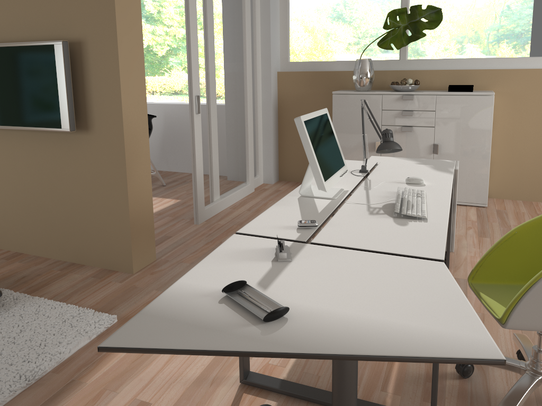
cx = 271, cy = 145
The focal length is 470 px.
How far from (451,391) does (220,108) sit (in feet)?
10.0

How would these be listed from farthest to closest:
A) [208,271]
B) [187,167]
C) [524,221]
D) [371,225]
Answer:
[187,167] > [524,221] > [371,225] > [208,271]

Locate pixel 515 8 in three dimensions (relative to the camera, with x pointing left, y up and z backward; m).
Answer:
(-2.36, 1.32, -4.51)

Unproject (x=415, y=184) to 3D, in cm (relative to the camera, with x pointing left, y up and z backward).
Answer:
(-82, -22, -262)

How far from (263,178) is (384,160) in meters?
2.33

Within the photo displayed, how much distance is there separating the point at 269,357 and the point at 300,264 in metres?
0.50

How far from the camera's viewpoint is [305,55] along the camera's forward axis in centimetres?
538

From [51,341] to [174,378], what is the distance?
704 mm

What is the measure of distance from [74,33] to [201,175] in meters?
1.61

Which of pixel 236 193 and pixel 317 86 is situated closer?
pixel 236 193

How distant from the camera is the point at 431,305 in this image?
4.27 ft

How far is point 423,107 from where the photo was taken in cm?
451

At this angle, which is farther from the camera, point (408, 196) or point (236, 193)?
point (236, 193)

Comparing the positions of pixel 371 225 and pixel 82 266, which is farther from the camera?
pixel 82 266

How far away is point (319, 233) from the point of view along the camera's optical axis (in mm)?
1869

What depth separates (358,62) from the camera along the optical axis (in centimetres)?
475

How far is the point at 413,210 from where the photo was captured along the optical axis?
6.85 ft

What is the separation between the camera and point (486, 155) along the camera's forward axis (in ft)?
14.3

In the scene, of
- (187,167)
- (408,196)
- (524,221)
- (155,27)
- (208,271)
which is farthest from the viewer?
(155,27)

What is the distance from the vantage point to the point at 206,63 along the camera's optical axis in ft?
13.5

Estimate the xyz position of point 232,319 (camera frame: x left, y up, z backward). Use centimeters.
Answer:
(10, -47, -124)

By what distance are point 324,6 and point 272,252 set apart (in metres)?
4.07

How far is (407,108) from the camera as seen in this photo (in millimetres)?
4566
